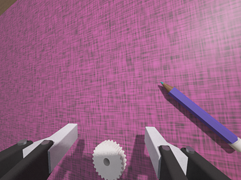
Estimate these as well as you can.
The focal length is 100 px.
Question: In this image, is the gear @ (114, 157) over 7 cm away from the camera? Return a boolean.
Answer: true

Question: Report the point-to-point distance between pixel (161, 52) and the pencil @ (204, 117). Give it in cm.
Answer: 8.1

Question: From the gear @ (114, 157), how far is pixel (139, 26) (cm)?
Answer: 17.1

